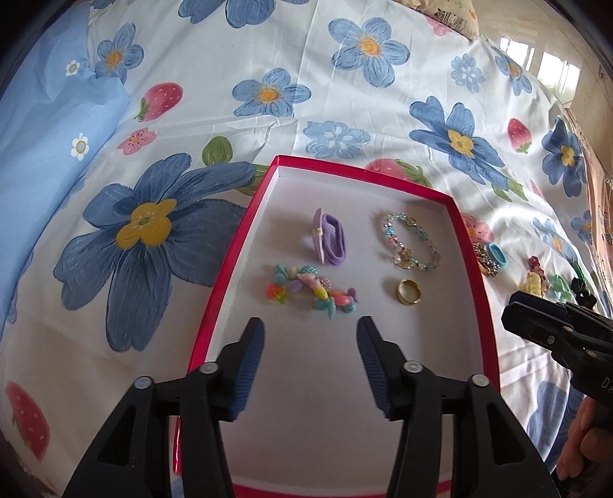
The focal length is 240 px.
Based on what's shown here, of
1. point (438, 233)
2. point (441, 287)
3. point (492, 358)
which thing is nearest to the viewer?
point (492, 358)

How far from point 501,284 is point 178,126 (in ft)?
1.826

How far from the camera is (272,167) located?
22.4 cm

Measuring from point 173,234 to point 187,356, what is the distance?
0.124 metres

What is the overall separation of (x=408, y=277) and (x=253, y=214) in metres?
0.146

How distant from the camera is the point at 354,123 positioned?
37.4cm

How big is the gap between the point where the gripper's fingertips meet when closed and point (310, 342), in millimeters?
34

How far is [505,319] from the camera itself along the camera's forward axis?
11.0 centimetres

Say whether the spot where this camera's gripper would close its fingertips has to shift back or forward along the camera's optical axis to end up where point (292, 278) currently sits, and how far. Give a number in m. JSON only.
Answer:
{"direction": "forward", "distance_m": 0.046}

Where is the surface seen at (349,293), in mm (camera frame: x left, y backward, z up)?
(-30, -177, -24)

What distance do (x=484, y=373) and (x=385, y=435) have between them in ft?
0.308

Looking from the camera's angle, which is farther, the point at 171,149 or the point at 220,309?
the point at 171,149

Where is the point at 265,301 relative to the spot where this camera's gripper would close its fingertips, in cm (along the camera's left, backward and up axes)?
(3.3, -3.9, 0.6)

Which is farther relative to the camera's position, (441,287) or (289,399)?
(441,287)

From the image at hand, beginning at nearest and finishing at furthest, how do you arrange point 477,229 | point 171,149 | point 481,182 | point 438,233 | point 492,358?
point 492,358, point 438,233, point 477,229, point 171,149, point 481,182

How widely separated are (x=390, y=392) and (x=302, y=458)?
96 millimetres

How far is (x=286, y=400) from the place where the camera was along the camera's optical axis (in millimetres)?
132

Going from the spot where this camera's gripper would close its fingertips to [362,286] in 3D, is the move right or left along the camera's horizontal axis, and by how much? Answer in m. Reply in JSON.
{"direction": "right", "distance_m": 0.042}

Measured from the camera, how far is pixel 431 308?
181 mm

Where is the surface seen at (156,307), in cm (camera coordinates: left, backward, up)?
(13.0, -16.7, -3.8)

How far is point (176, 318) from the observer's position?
15.9 centimetres

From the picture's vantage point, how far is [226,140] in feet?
1.040

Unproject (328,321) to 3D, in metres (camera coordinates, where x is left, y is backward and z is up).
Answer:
(-0.013, -0.168, -0.043)

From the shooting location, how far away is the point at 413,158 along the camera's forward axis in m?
0.342

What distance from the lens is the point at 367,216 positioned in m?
0.233

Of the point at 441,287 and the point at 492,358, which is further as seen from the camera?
the point at 441,287

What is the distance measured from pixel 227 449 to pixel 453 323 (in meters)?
0.199
